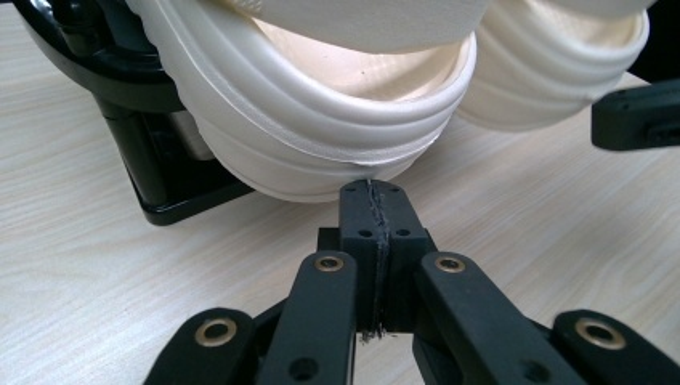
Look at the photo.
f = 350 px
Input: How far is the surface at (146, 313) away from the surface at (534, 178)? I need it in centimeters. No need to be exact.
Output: 28 cm or so.
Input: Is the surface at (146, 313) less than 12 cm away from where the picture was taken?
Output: no
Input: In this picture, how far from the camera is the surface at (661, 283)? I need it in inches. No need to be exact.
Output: About 9 in from the camera.
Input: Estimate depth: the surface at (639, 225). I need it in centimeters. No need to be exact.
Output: I'd estimate 26 cm.
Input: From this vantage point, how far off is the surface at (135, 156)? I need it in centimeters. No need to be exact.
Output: The camera is 18 cm from the surface at (135, 156).
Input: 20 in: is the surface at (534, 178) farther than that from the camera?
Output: no
